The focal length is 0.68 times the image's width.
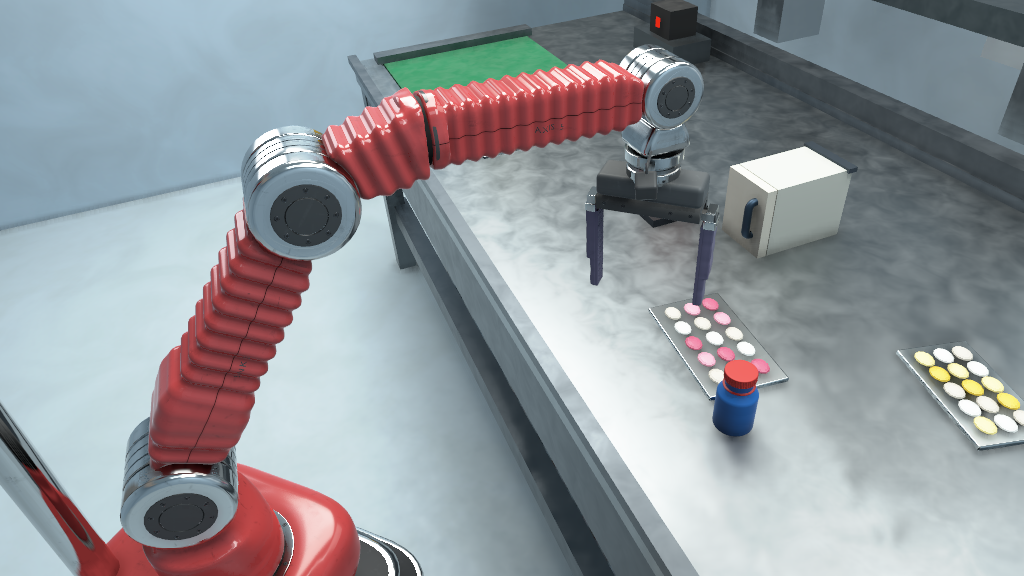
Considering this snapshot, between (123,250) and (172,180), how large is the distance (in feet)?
1.82

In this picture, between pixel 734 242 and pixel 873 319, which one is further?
pixel 734 242

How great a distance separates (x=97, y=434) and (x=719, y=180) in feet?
6.89

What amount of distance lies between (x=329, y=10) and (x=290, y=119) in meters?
0.59

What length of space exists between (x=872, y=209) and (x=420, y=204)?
3.819 ft

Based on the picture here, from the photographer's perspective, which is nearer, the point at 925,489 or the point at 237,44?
the point at 925,489

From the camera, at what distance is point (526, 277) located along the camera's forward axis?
1.41 m

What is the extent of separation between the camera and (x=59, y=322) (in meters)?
2.81

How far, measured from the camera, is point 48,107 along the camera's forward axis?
323.6 centimetres

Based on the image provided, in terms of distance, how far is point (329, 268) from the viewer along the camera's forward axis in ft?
9.80

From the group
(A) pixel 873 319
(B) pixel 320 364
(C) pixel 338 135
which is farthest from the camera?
(B) pixel 320 364

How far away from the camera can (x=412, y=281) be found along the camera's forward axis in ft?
9.42

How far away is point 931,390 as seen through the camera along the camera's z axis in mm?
1084

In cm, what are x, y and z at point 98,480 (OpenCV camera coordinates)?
(-127.1, 59.2, 215.6)

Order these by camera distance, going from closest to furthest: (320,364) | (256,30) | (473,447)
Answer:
1. (473,447)
2. (320,364)
3. (256,30)

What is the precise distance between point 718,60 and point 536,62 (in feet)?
1.95

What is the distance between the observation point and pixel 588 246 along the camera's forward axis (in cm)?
93.1

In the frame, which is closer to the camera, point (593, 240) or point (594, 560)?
point (593, 240)

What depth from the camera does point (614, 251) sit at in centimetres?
145.6

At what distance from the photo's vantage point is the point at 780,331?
4.024 feet

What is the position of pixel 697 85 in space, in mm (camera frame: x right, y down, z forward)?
(199, -217, 753)

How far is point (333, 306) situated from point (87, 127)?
1660mm

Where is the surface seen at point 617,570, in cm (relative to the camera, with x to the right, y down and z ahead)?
(17.4, 46.6, 115.8)
